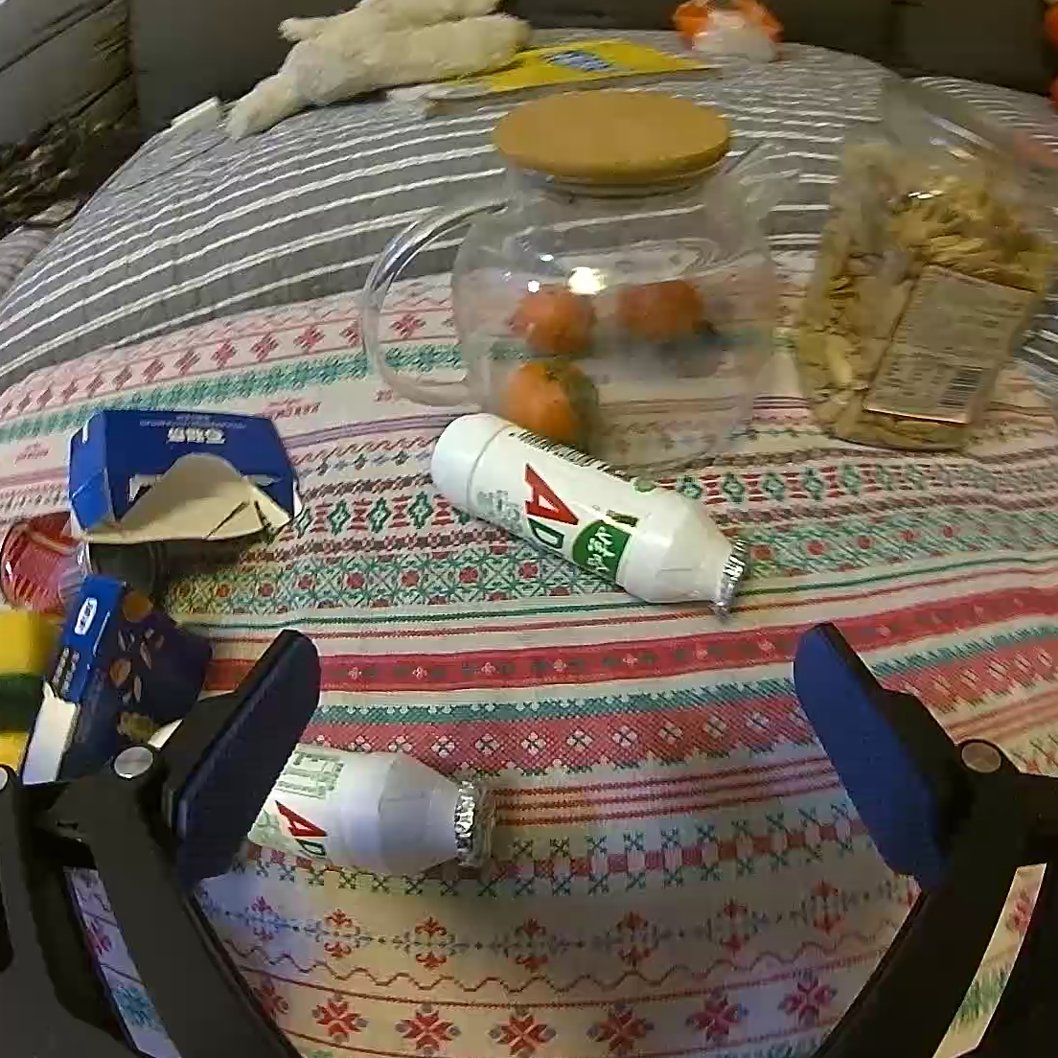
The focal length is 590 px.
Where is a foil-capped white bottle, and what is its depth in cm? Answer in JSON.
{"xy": [652, 540], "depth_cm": 18.2}
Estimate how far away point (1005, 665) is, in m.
0.17
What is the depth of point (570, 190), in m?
0.17
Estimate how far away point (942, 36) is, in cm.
56.4
